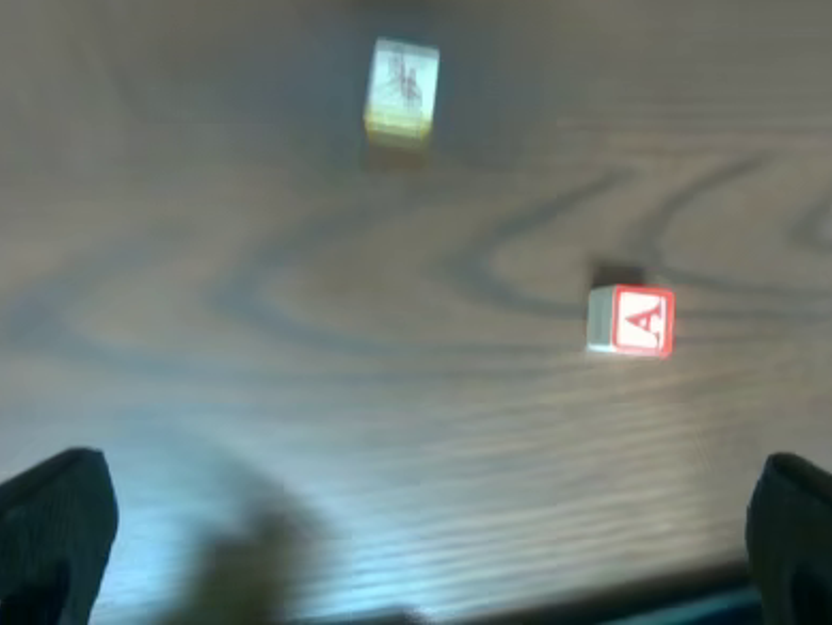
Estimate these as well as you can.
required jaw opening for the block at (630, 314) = 39 mm
